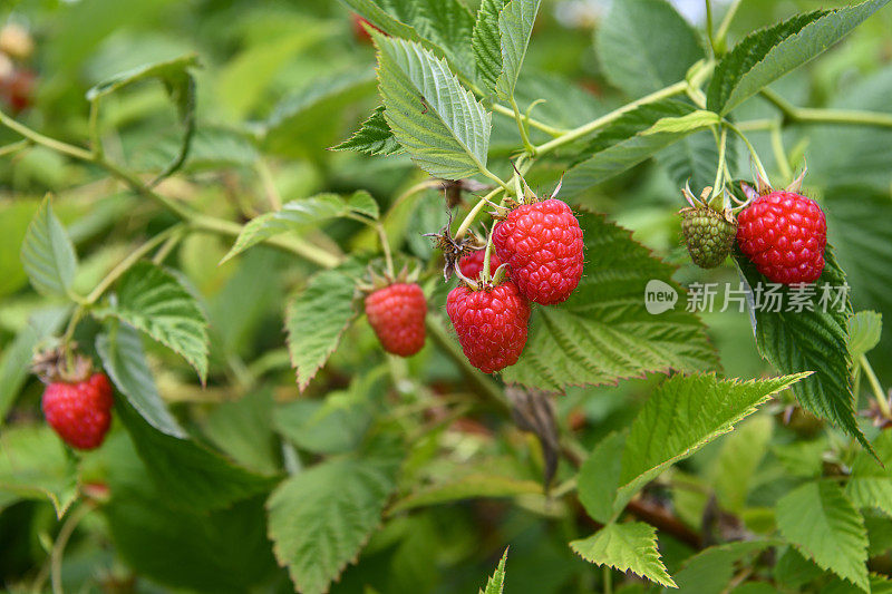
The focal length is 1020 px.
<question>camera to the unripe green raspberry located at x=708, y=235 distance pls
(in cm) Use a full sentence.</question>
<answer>The unripe green raspberry located at x=708, y=235 is at a depth of 23.5 cm.</answer>
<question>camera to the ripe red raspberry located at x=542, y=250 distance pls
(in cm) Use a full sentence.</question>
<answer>The ripe red raspberry located at x=542, y=250 is at a depth of 22.2 cm.</answer>
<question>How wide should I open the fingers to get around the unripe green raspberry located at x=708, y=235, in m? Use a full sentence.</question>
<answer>The breadth of the unripe green raspberry located at x=708, y=235 is about 0.012 m.</answer>
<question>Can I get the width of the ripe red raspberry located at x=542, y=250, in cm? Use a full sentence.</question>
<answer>Edge to edge, the ripe red raspberry located at x=542, y=250 spans 1.8 cm.</answer>
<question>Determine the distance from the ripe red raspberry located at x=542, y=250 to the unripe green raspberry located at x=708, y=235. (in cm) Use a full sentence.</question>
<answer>Going straight from the ripe red raspberry located at x=542, y=250 to the unripe green raspberry located at x=708, y=235 covers 4.2 cm.</answer>
